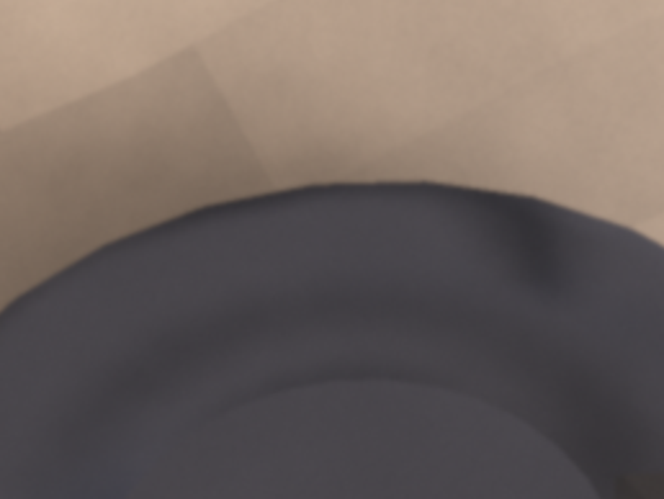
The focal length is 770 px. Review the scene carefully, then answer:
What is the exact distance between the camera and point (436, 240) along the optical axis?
95 mm

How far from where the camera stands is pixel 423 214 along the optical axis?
0.304 feet

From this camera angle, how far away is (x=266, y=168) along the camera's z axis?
10.6cm

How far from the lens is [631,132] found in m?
0.108

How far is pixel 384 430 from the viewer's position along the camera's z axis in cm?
11.7

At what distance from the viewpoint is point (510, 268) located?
98 mm

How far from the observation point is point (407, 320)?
0.340 feet
